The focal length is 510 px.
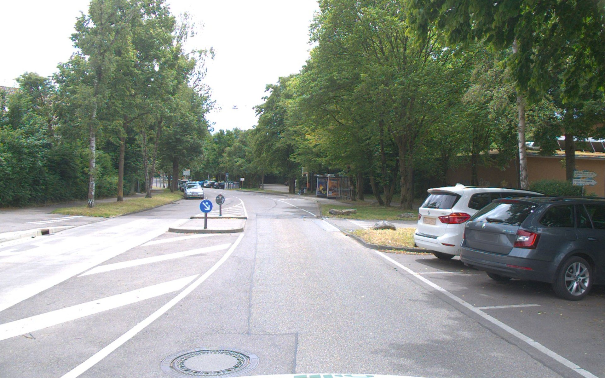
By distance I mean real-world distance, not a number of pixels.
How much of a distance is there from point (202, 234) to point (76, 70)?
14.2m

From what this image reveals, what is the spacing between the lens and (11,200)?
72.2 feet

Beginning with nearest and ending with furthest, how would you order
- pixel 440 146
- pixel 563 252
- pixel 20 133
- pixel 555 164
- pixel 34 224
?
pixel 563 252 < pixel 34 224 < pixel 20 133 < pixel 555 164 < pixel 440 146

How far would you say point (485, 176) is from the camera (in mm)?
38691

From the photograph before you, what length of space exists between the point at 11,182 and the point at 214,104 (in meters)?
42.5

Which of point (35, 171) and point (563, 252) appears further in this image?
point (35, 171)

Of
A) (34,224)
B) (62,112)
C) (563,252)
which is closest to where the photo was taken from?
(563,252)

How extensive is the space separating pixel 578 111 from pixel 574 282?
20.2 metres

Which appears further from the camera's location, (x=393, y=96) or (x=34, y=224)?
(x=393, y=96)

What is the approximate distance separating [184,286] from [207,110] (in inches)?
2201

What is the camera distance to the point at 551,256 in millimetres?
7331

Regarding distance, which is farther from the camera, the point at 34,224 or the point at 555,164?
the point at 555,164

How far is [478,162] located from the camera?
39975 mm

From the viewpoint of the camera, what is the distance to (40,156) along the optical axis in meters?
25.4

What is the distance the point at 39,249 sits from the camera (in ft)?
39.0

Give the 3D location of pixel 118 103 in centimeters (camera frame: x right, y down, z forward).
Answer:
(-943, -395, 2542)

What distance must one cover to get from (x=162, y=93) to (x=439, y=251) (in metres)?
19.9

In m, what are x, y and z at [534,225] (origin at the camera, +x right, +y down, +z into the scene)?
(3.30, 0.55, 7.39)

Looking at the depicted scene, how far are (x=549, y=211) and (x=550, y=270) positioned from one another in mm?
833

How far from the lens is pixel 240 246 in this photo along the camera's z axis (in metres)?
12.8

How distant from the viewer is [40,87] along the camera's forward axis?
30463mm

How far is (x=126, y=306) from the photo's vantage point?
6.33m

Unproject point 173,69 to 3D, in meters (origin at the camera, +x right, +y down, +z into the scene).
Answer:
(-7.37, -6.10, 27.93)
